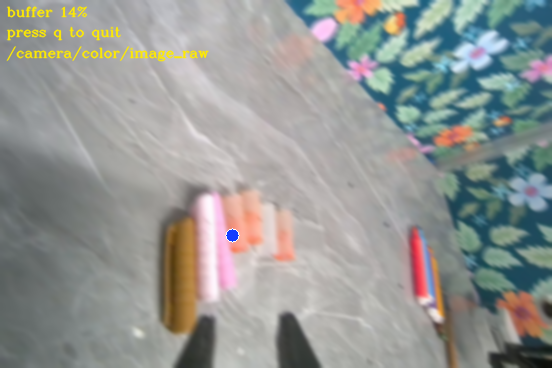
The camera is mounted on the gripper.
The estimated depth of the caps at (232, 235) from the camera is 19 centimetres.
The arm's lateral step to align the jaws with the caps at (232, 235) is 1 centimetre to the left.
